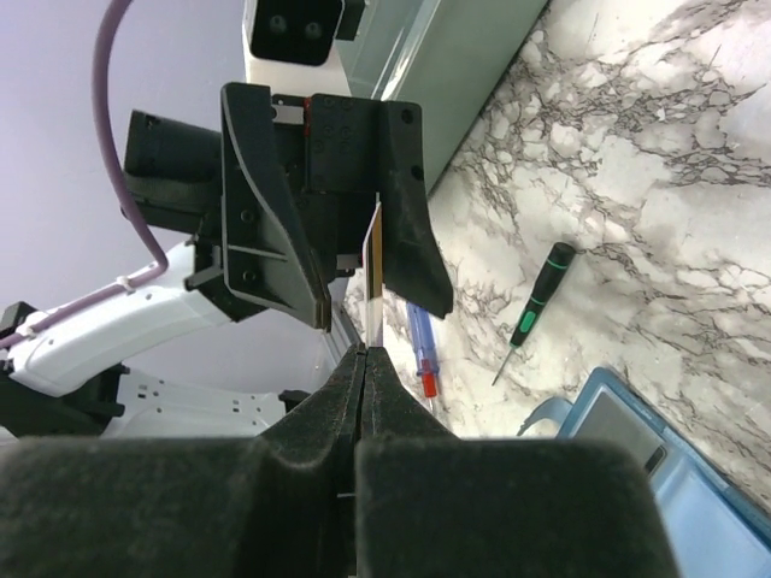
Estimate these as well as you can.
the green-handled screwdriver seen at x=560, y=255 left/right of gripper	Right.
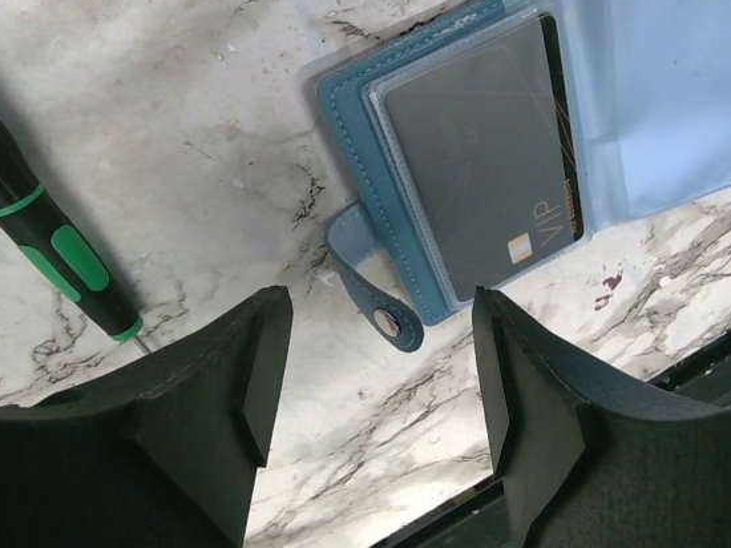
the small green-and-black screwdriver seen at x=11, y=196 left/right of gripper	Left.
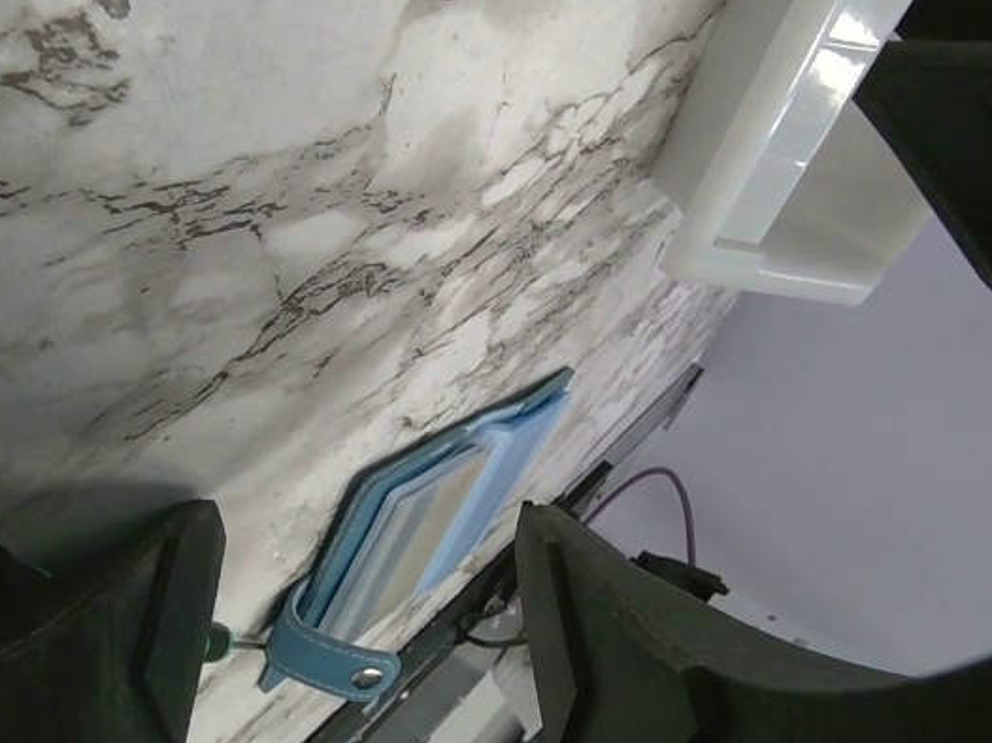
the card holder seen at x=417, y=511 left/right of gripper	Right.
